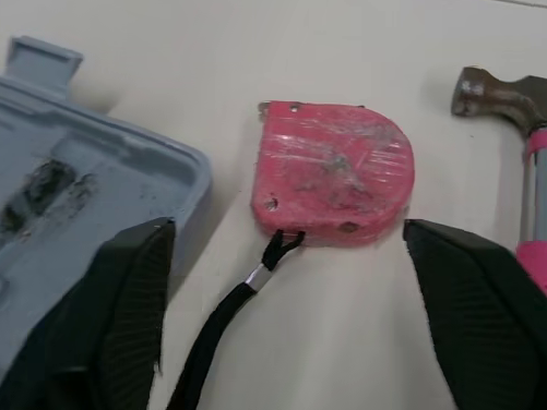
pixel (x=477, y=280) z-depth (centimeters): 7.5
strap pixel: (x=216, y=335)
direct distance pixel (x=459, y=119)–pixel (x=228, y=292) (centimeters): 11.6
